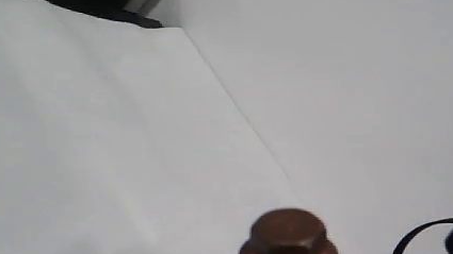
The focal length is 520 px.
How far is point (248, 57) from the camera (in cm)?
80.0
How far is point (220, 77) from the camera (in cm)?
82.4
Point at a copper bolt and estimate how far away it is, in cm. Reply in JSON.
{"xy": [289, 252], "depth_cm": 10.0}
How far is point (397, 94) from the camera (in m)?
0.722
